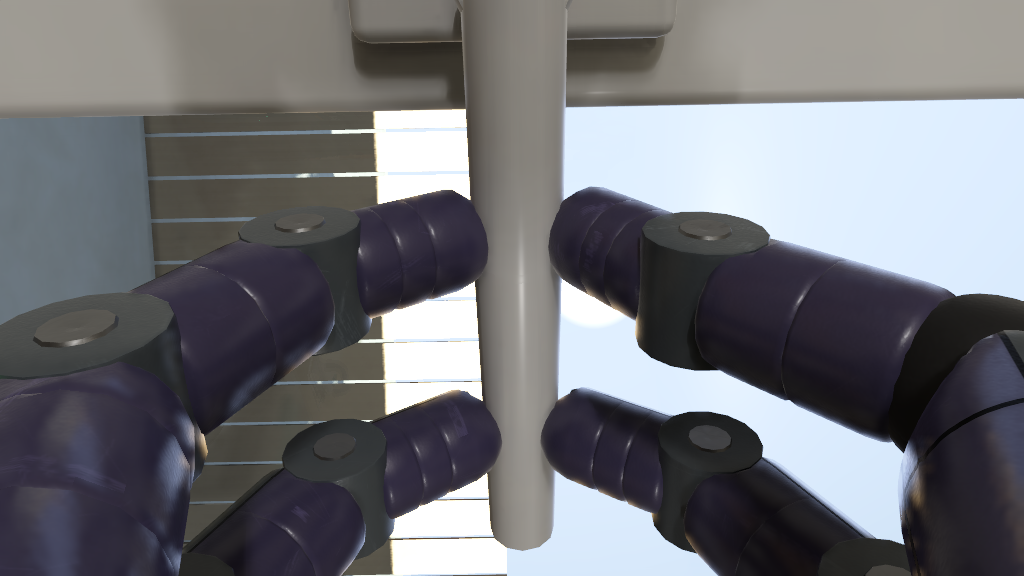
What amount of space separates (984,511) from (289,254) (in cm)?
9.0

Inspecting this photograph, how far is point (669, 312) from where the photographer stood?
0.367ft

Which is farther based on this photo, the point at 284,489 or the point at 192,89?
the point at 192,89

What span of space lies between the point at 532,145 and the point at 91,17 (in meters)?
0.110

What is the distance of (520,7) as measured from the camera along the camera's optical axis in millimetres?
116

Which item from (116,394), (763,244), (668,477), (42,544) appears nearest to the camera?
(42,544)

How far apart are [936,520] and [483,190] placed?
0.088 m

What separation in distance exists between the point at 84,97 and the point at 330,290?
10.2cm

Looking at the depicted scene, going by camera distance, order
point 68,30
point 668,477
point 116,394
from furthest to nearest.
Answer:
1. point 68,30
2. point 668,477
3. point 116,394

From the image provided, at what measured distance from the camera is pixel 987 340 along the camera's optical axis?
0.079 meters

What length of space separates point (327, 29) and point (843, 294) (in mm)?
125

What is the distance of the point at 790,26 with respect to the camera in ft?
0.545

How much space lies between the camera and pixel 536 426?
0.153m

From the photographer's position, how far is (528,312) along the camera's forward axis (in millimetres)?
140

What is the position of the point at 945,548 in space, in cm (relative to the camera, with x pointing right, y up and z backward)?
(3.6, -2.1, -6.1)

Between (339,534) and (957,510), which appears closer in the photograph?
(957,510)

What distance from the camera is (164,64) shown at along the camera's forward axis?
169 millimetres

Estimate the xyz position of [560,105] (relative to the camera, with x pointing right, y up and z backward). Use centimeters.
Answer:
(0.8, 3.1, -12.7)

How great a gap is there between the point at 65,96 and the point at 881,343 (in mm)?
177

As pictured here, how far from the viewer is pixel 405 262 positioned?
0.408 ft

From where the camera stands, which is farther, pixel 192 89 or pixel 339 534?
pixel 192 89

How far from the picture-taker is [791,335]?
0.096 meters

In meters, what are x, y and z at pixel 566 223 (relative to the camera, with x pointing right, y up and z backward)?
(0.010, 0.011, -0.131)
